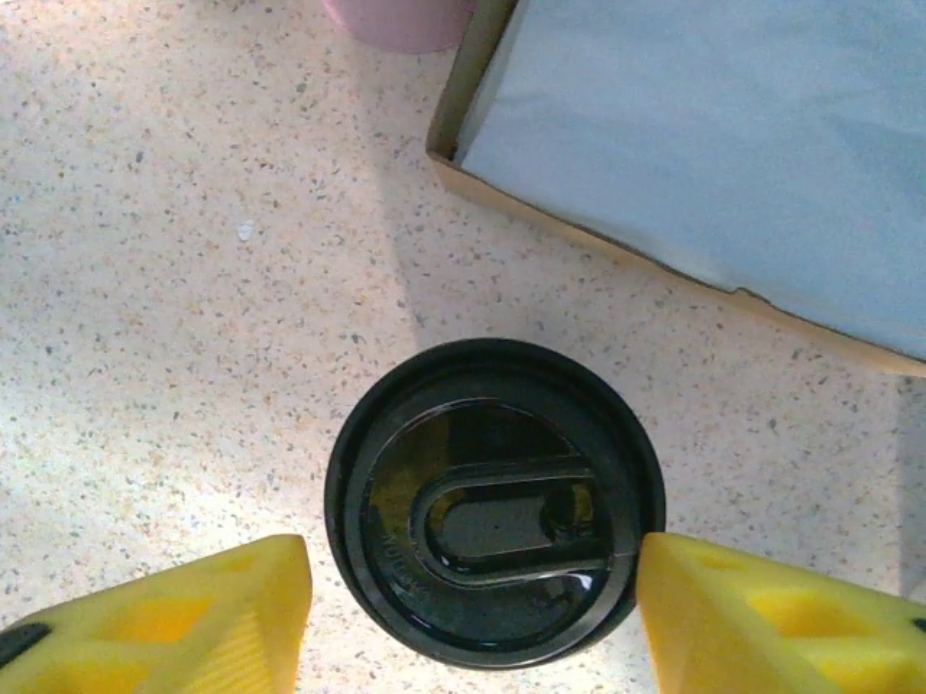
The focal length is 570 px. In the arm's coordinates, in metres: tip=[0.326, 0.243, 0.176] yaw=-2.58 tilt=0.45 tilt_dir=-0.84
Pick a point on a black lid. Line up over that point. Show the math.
Black lid: at (492, 498)
Spot straight below the gripper: (486, 498)
Offset right in the picture ~ 0.001 m
Offset up in the picture ~ 0.000 m
Picture right, in the arm's axes = (cos(yaw), sin(yaw)) = (cos(-2.58), sin(-2.58)) = (-0.846, -0.533)
Picture up, in the arm's axes = (-sin(yaw), cos(yaw)) = (0.533, -0.846)
Move = offset right * picture right + offset up * picture up = 0.001 * (-0.846, -0.533) + 0.000 * (0.533, -0.846) = (-0.001, -0.001) m
Target = tip + move = (0.326, 0.243) + (-0.001, -0.001) = (0.325, 0.242) m
Distance to move = sqrt((-0.001)**2 + (-0.001)**2) = 0.001 m
Lined up already (within 0.02 m)? 0.001 < 0.02, so yes
